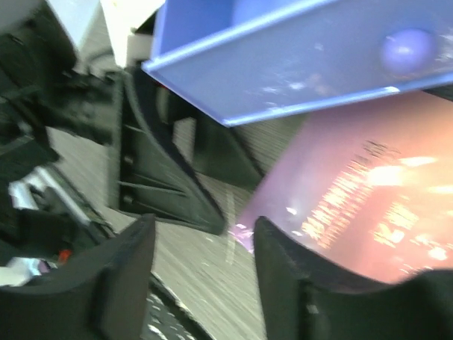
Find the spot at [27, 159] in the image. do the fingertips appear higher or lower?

The fingertips are lower in the image.

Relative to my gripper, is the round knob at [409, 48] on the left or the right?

I'd say right.

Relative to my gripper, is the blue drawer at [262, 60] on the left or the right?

I'd say right.

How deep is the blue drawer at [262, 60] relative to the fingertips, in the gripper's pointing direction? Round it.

6 centimeters along the approach axis.

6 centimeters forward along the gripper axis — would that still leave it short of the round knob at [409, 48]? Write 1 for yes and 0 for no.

0

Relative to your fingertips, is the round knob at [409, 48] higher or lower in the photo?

The round knob at [409, 48] is higher in the photo.

